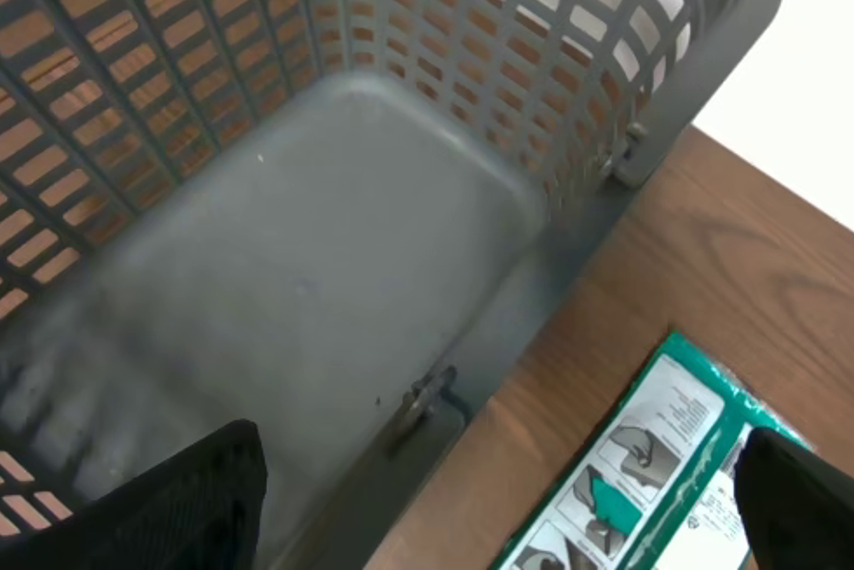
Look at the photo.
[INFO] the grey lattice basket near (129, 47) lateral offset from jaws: 21 cm to the left
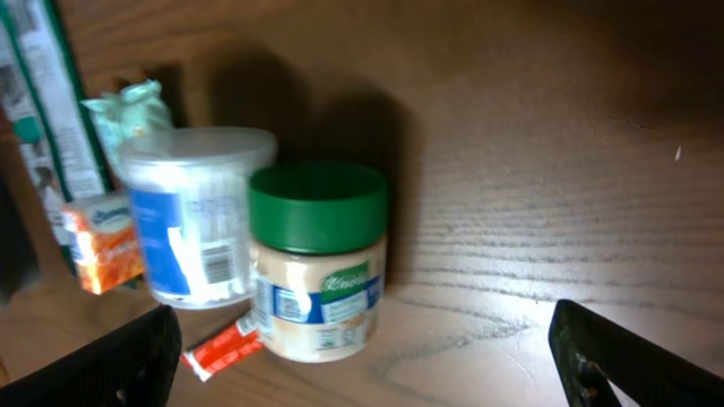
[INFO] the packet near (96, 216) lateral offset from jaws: 20 cm to the left
